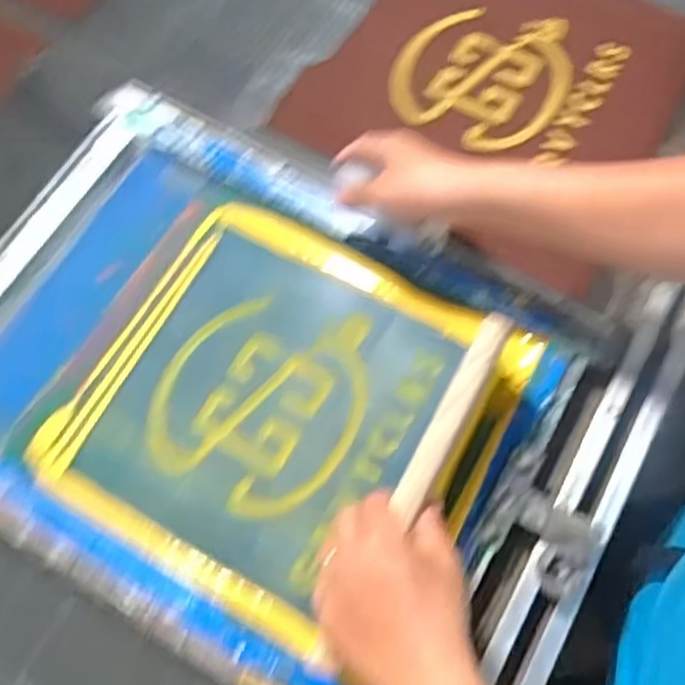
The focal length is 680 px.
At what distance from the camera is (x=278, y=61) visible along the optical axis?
2.619ft

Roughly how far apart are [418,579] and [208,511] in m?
0.264

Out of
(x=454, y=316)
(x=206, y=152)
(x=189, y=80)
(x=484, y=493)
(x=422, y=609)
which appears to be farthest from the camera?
(x=189, y=80)

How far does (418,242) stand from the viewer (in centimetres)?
64.7

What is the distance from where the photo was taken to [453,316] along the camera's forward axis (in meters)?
0.640

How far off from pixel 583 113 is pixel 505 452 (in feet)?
1.290

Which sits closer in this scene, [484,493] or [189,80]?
[484,493]

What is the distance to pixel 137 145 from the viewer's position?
735 millimetres

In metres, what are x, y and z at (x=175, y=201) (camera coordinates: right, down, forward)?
(-0.163, -0.145, 0.709)

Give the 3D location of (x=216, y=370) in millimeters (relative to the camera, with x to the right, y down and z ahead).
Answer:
(-111, 23, 664)

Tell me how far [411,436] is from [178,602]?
22.8 cm

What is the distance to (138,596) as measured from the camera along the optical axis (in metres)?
0.606

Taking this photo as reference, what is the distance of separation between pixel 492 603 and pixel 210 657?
0.735 feet

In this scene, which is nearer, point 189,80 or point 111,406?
point 111,406

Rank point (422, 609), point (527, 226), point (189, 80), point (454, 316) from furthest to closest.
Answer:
point (189, 80) → point (454, 316) → point (527, 226) → point (422, 609)

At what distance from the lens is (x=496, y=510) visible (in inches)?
22.13

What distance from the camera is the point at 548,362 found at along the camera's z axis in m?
0.597

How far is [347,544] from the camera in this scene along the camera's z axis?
0.447 metres

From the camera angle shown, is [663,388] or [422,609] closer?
[422,609]

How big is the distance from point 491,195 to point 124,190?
15.37 inches

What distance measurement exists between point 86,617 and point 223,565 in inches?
4.67

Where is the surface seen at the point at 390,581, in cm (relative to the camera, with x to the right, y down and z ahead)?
(3.1, 13.9, 41.8)

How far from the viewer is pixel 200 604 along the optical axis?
1.971 ft
